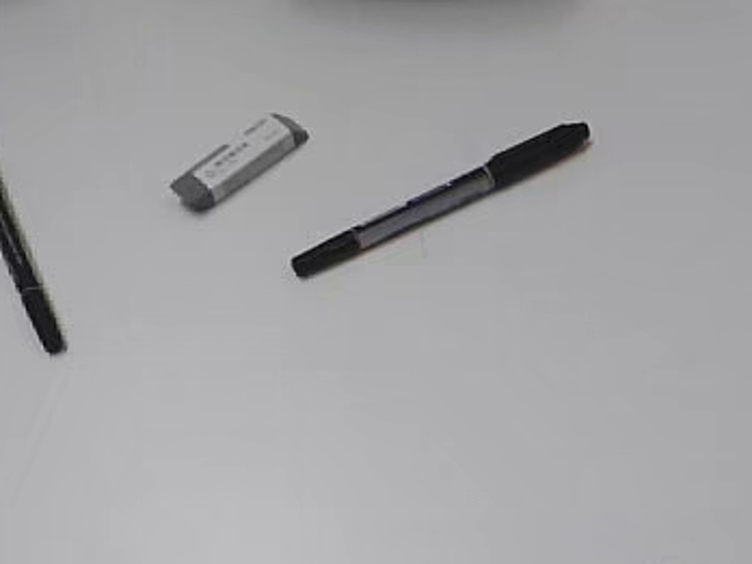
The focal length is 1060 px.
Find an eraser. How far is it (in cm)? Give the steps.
Location: (238, 160)
Edges: (182, 200), (295, 123)
Apparent size = √((295 − 182)² + (200 − 123)²) = 137 px
Actual size ≈ 5.9 cm
Distance from the camera = focal length × actual size / apparent size = 1060 × 5.9 / 137 = 45.6 cm
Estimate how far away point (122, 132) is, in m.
0.468
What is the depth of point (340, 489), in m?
0.374
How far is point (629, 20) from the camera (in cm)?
48.6
